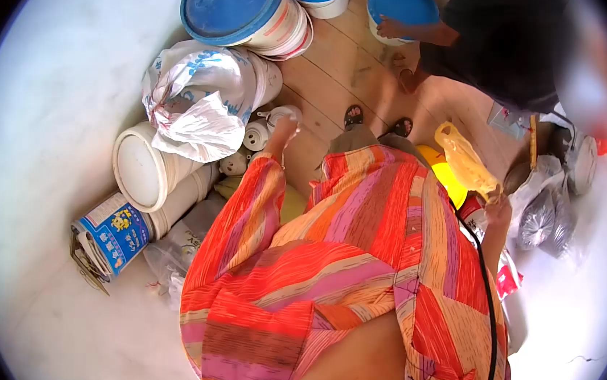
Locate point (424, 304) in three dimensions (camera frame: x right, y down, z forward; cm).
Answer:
(10.7, 10.0, 15.6)

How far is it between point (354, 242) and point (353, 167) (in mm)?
268

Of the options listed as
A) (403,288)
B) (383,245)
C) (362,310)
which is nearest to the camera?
(362,310)

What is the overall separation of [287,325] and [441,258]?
0.170 meters

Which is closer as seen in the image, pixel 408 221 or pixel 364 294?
pixel 364 294

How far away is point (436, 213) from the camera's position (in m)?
0.265

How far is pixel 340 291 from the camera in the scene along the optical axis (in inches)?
6.25

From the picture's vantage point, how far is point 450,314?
0.483 feet

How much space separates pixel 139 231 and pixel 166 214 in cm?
16.5

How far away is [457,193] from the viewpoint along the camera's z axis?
933 millimetres

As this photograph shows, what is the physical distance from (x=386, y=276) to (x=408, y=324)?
1.92 inches

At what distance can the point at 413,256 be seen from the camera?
0.191m

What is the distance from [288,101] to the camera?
1.227 m

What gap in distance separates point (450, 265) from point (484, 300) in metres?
0.058

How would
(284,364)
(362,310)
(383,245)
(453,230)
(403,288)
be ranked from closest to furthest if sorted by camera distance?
1. (284,364)
2. (362,310)
3. (403,288)
4. (383,245)
5. (453,230)

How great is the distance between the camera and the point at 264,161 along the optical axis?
1.493 ft

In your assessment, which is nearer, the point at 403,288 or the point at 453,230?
the point at 403,288

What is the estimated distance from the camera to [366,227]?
0.206 m

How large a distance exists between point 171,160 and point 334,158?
0.572 m

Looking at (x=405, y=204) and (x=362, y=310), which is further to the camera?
(x=405, y=204)

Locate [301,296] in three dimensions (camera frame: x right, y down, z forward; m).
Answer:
(-0.001, 0.083, 0.161)

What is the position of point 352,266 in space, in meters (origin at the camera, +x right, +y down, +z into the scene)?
(0.041, 0.063, 0.175)

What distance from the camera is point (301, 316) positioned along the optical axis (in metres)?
0.136
